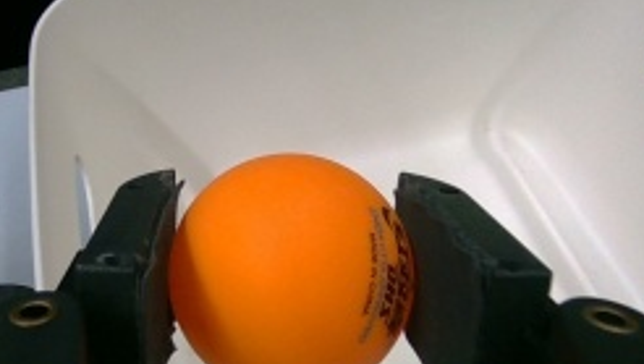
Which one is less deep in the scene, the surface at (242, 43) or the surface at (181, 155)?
the surface at (242, 43)

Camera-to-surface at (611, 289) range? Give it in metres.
0.305 m

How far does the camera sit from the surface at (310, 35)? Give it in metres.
0.261 m

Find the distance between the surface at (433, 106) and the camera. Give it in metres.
0.326 m

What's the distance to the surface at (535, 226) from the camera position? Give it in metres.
0.324 m

